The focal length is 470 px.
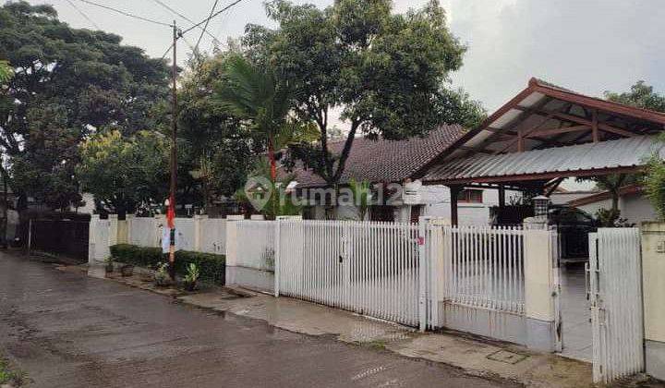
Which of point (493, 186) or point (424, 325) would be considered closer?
point (424, 325)

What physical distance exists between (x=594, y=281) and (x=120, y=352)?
644 centimetres

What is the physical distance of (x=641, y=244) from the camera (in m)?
5.59

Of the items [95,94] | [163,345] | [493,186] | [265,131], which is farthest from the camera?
[95,94]

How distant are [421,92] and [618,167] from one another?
5.67 meters

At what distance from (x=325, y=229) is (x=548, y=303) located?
479 centimetres

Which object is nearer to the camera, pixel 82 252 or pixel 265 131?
pixel 265 131

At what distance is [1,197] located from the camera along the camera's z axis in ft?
112

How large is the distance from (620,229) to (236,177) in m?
12.7

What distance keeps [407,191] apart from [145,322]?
37.6 ft

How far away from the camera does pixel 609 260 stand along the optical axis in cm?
534

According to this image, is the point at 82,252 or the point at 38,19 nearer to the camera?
the point at 82,252

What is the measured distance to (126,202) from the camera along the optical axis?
20609mm

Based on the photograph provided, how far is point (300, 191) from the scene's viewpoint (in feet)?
68.5

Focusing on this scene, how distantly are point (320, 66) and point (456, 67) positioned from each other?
4218 millimetres

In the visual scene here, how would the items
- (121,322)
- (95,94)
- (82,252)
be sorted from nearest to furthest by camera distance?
(121,322) → (82,252) → (95,94)

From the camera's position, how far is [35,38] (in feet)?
89.7

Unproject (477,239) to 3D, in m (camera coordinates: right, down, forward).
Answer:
(2.18, 0.69, 7.05)

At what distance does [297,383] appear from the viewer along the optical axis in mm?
5445

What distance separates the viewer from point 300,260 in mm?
10414

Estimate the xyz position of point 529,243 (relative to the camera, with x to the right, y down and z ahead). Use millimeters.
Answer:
(2694, 675, 6383)

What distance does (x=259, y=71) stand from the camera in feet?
40.3

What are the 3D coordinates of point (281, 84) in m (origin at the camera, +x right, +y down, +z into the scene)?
(-1.40, -2.99, 12.77)
